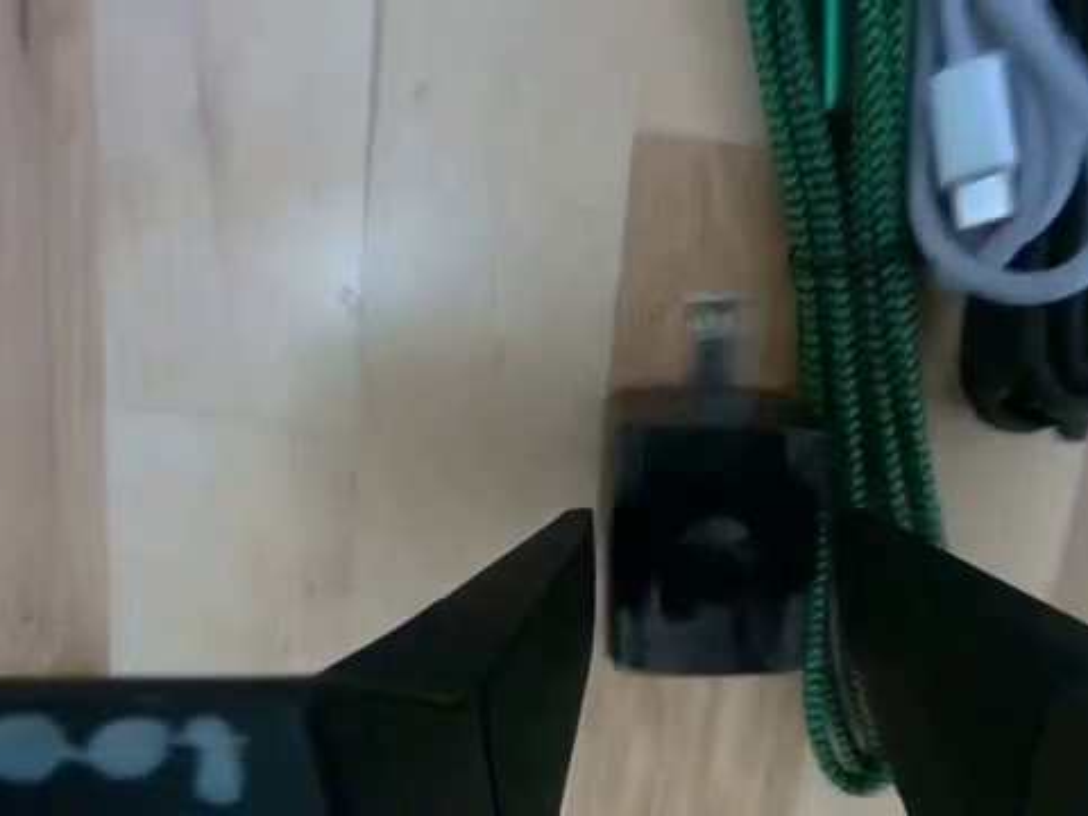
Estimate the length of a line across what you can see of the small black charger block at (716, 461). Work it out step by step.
True size ~ 6.2 cm
Opposite edges: (716, 302), (716, 674)
Size in pixels = 674 - 302 = 372 px
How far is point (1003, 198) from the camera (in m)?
0.10
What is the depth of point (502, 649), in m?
0.07
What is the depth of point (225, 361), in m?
0.12
